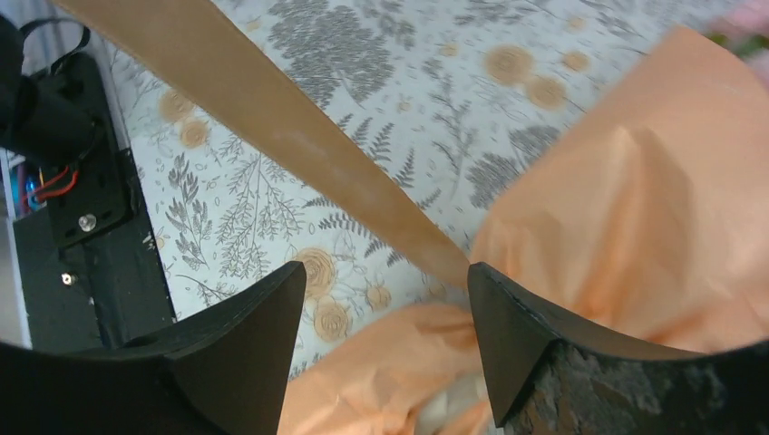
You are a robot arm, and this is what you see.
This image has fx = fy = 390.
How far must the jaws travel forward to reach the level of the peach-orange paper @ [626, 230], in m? 0.043 metres
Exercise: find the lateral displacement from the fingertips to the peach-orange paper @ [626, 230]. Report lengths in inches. right: 4.8 inches
